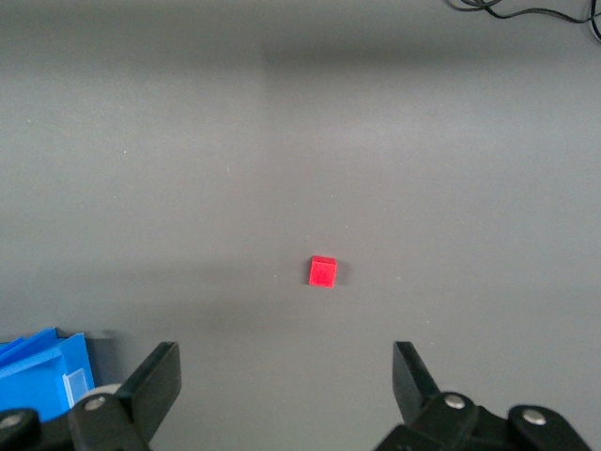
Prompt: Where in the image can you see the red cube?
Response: (x=322, y=272)

